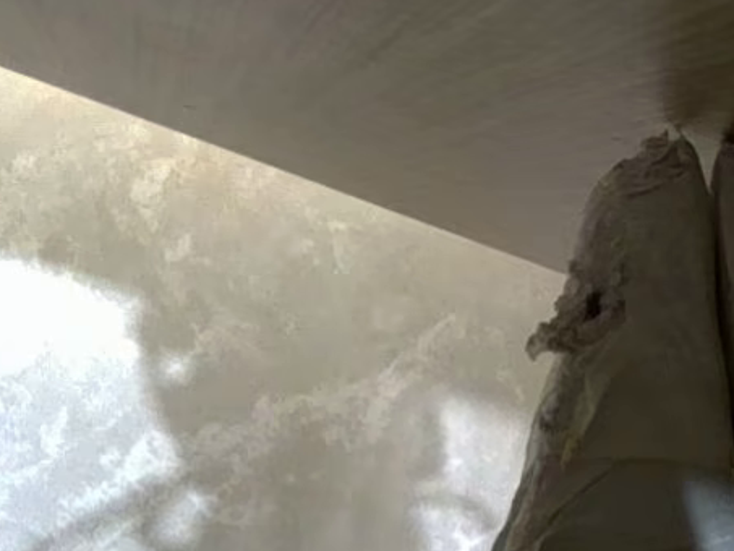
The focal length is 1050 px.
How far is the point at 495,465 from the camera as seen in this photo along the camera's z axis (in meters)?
0.516

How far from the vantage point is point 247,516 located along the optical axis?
483 mm

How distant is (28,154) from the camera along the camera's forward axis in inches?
18.34

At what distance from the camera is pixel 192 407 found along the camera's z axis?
47.9 cm

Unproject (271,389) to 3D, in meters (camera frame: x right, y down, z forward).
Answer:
(-0.040, 0.050, 0.490)

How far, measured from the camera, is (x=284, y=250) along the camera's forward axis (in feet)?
1.628

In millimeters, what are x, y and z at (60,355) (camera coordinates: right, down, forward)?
(-120, 32, 464)

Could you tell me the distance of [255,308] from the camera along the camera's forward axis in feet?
1.609

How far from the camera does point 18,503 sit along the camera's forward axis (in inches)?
17.91

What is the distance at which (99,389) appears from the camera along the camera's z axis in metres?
0.469

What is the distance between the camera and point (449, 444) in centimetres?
51.1
